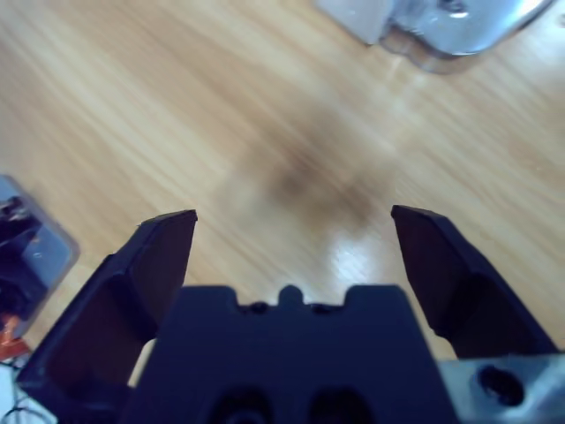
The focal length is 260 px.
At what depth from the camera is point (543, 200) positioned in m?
0.19

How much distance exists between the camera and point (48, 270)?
0.720ft

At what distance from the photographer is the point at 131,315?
78 mm

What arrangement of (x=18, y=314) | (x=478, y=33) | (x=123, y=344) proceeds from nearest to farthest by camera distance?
1. (x=123, y=344)
2. (x=478, y=33)
3. (x=18, y=314)

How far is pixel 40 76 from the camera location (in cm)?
22.2

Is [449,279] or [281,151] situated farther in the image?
[281,151]

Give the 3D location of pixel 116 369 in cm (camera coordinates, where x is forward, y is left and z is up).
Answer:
(7.1, 4.7, -4.0)

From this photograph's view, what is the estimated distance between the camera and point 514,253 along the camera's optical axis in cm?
19.1

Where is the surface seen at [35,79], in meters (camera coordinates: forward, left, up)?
(0.222, 0.225, 0.128)

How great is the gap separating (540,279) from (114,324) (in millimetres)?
263

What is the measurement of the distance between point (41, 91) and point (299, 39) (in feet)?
0.75

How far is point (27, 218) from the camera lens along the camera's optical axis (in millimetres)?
209

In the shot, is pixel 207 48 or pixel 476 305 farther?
pixel 207 48

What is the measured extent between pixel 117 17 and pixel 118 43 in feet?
0.07

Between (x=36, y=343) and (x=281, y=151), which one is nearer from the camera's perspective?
(x=281, y=151)

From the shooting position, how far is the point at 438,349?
194 millimetres

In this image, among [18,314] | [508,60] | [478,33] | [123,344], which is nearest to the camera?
[123,344]

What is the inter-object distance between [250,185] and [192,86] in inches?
3.60

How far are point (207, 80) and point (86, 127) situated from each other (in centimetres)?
11.1

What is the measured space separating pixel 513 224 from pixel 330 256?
0.14 meters

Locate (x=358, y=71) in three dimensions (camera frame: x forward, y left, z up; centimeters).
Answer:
(19.4, -5.1, 11.3)

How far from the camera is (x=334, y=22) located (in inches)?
7.64

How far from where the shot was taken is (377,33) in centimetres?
17.7
